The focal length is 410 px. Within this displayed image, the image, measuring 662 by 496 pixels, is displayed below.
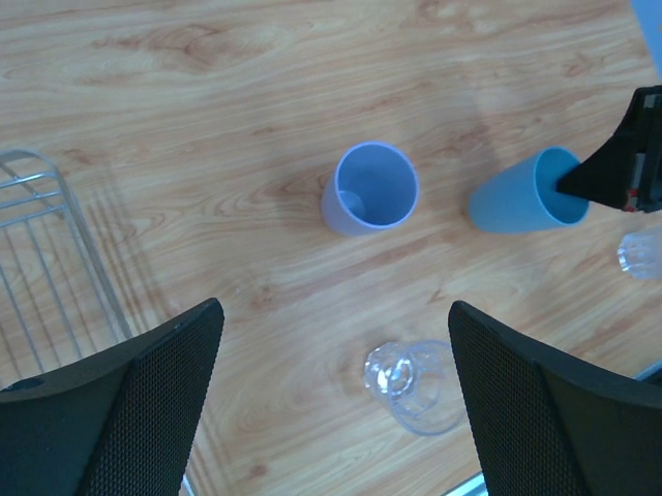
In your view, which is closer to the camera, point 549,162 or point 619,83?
point 549,162

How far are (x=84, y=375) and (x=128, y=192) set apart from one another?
362mm

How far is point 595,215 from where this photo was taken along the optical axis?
1.815 ft

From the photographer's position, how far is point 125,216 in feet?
1.278

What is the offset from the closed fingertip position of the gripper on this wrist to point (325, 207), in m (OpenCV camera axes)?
(-0.011, -0.064, 0.252)

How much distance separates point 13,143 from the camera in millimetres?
371

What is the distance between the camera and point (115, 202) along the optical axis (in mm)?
389

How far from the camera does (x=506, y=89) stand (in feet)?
1.771

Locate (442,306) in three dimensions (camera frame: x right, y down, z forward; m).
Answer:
(0.121, 0.065, 0.471)

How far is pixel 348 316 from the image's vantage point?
0.438m

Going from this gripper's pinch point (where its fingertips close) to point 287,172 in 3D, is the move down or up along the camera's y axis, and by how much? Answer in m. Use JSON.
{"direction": "up", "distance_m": 0.106}

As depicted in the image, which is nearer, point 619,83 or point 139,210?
point 139,210

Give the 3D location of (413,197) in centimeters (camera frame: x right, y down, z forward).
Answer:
(6.7, -4.8, 36.3)

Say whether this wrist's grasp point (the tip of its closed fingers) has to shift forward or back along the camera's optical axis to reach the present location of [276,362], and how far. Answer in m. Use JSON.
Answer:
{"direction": "forward", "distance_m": 0.262}

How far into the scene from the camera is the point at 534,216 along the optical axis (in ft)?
1.295

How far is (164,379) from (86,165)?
0.368m

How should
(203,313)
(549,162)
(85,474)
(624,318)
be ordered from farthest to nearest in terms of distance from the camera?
(624,318) → (549,162) → (203,313) → (85,474)

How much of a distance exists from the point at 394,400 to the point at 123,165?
0.371 m

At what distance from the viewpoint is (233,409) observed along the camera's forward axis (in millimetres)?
393

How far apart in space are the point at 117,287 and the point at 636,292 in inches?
25.59

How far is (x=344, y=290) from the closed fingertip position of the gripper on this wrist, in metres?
0.293

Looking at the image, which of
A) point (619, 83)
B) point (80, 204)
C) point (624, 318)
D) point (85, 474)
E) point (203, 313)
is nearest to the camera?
point (85, 474)

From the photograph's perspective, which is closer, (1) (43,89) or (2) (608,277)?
(1) (43,89)

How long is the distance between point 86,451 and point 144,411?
0.020 meters

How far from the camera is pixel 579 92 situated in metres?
0.576

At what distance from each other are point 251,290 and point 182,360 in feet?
1.007

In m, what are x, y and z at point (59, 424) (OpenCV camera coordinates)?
(-0.043, 0.027, 0.062)
